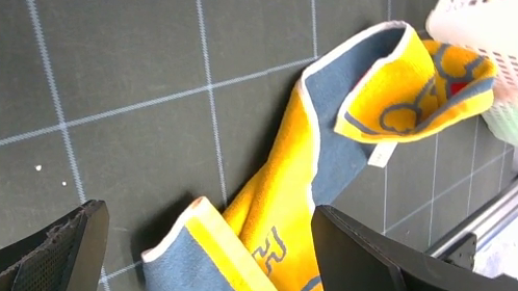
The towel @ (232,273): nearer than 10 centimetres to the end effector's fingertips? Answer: No.
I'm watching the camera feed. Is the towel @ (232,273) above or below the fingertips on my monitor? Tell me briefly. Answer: The towel @ (232,273) appears below the fingertips in the picture.
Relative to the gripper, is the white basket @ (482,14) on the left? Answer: No.
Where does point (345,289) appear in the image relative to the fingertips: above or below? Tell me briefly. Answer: In the image, point (345,289) is below the fingertips.
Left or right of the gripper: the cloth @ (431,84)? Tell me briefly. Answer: Right!
